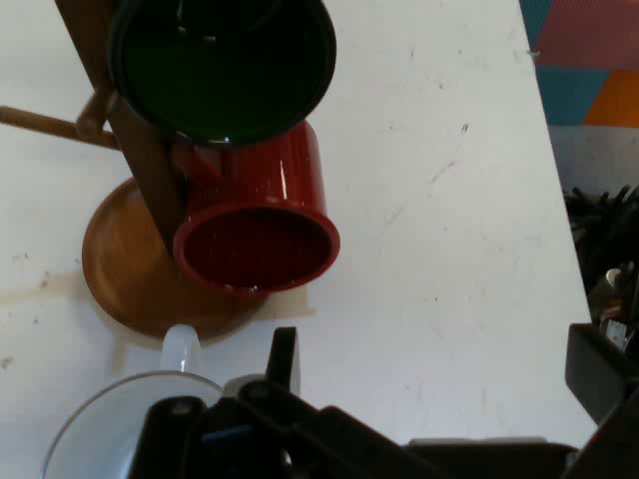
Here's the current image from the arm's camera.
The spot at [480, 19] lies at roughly 22.6 in from the camera.
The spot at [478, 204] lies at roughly 18.8 in from the camera.
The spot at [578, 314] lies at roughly 17.1 in from the camera.
